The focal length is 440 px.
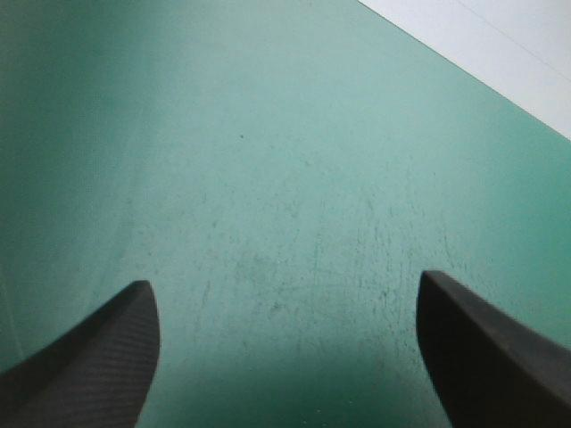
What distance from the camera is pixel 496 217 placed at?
52.4cm

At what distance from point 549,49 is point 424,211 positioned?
0.315 m

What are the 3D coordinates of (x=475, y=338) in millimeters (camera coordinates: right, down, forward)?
(38, 29, 87)

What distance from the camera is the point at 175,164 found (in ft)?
1.097

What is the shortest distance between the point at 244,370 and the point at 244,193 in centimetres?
13.3

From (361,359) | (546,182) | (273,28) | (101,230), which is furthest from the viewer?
(546,182)

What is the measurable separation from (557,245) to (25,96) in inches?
23.75

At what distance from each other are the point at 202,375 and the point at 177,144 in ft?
0.552

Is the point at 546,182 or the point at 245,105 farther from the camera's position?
the point at 546,182

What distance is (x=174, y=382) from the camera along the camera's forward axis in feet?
0.925

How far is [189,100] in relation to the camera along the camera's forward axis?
0.361 metres

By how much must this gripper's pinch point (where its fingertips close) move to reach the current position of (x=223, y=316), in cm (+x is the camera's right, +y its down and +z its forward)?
(-4.3, 5.7, 19.3)

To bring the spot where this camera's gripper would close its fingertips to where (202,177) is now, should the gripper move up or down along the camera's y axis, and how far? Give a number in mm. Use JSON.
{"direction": "up", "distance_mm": 43}

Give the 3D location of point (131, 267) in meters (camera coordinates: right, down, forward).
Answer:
(-0.099, 0.050, 0.292)

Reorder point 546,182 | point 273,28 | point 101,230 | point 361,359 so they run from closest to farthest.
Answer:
point 101,230 < point 361,359 < point 273,28 < point 546,182

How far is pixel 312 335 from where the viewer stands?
34.5 centimetres

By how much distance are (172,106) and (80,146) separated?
0.258ft

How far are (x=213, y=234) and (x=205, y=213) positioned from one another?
0.055 feet

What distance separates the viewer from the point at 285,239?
36.2 centimetres

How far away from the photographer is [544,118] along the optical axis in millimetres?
677

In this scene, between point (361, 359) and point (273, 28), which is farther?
point (273, 28)

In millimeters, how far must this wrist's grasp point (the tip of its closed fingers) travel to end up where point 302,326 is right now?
235

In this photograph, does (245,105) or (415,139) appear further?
(415,139)

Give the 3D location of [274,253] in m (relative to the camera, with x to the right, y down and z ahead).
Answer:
(-0.006, 0.049, 0.352)

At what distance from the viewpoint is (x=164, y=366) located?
0.926 feet

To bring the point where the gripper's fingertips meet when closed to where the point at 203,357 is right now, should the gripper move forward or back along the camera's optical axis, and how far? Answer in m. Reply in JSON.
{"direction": "forward", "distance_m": 0.176}

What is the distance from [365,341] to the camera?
0.369 m
